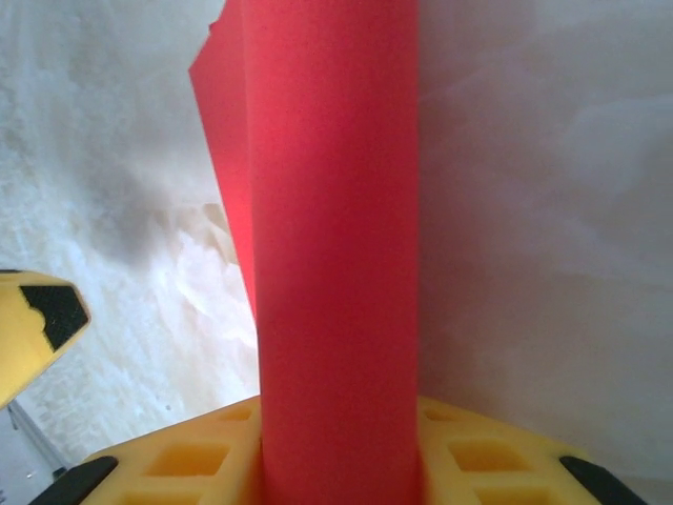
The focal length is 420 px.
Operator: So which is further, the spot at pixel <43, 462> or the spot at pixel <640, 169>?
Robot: spot at pixel <43, 462>
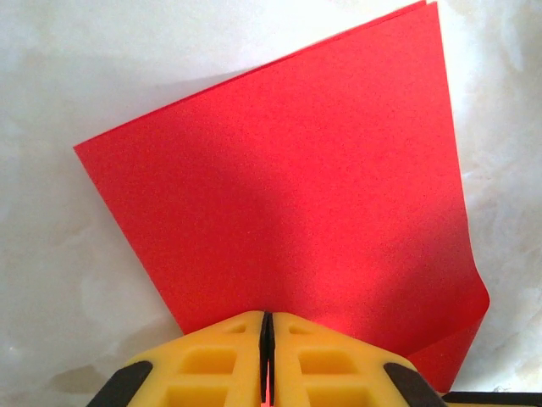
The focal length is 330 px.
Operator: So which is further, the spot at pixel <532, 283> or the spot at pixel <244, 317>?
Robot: spot at pixel <532, 283>
